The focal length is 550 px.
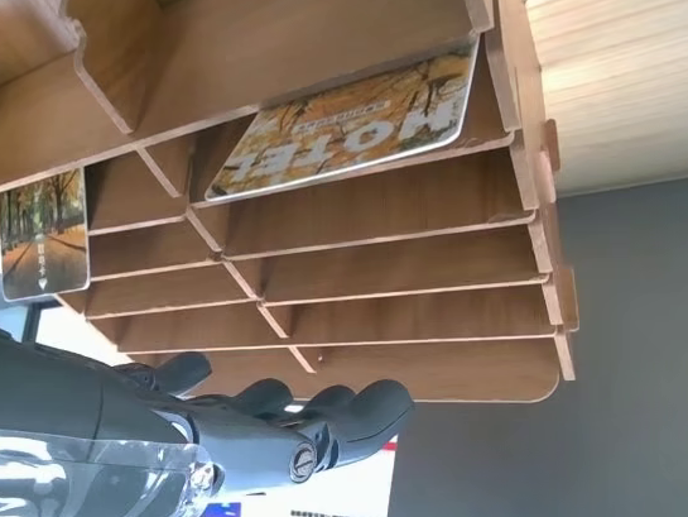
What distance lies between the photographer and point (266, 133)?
12.7cm

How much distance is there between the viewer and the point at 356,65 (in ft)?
0.416

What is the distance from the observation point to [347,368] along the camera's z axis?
236 millimetres

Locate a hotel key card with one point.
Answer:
(347, 120)

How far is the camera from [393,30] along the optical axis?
126mm

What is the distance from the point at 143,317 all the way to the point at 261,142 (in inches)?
6.52

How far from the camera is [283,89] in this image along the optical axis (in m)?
0.135

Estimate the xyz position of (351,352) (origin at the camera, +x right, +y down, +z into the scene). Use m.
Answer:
(0.002, 0.041, 0.238)

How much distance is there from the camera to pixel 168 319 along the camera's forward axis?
251 mm

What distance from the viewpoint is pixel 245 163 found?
11.9 cm

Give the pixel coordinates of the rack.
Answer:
(398,335)

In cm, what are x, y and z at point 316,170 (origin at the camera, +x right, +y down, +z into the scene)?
(-0.6, -1.7, 10.3)

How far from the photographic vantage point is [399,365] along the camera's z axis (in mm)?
228
